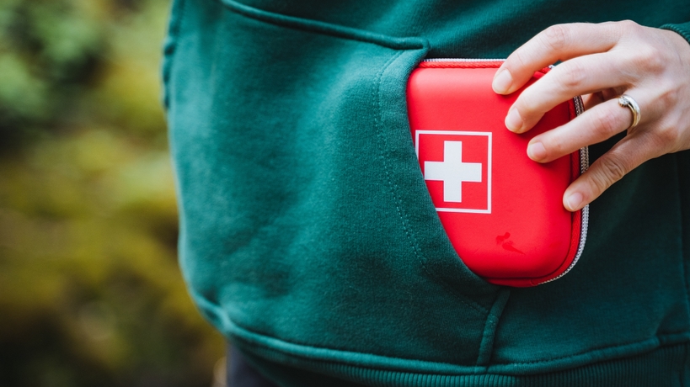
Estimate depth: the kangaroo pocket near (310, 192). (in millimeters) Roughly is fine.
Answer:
419 millimeters
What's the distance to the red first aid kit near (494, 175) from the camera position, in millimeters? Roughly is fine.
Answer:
378 millimeters
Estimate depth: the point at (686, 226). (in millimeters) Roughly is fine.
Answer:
412 millimeters
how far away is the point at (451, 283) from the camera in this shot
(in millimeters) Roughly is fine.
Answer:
382 millimeters
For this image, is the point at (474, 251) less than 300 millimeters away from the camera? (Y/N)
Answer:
N
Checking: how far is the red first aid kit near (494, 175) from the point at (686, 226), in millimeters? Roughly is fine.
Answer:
120 millimeters
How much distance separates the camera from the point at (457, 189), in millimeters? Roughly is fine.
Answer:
381 millimeters
